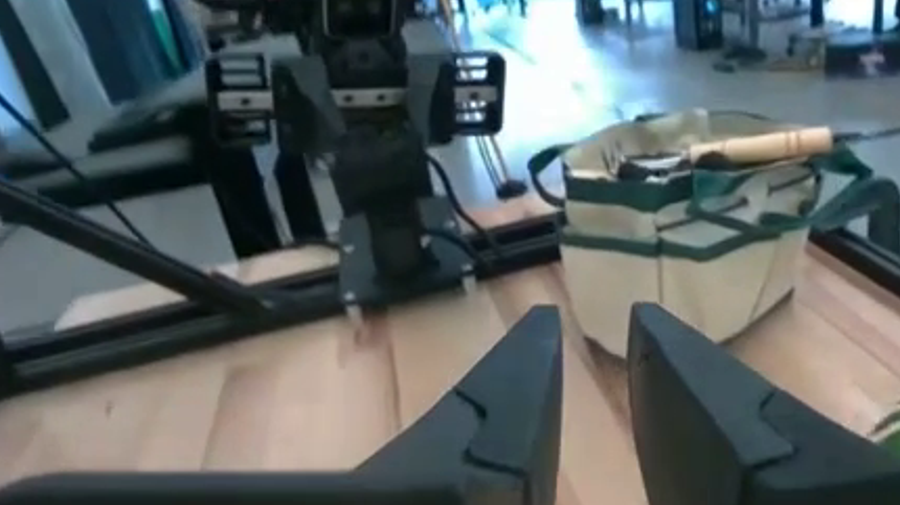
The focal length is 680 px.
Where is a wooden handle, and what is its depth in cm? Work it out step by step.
Pixel: (788, 145)
Endpoints: (689, 158), (832, 138)
Span in the image = √((832 - 689)² + (158 - 138)²) = 144 px
Actual span ≈ 9.9 cm
Depth = focal length · actual span / span in the image = 680 · 9.9 / 144 = 46.8 cm
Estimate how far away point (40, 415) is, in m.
0.54
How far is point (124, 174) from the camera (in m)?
1.00
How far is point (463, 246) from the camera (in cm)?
64.8
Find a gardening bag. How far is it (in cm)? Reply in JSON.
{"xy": [681, 242], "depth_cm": 41.8}
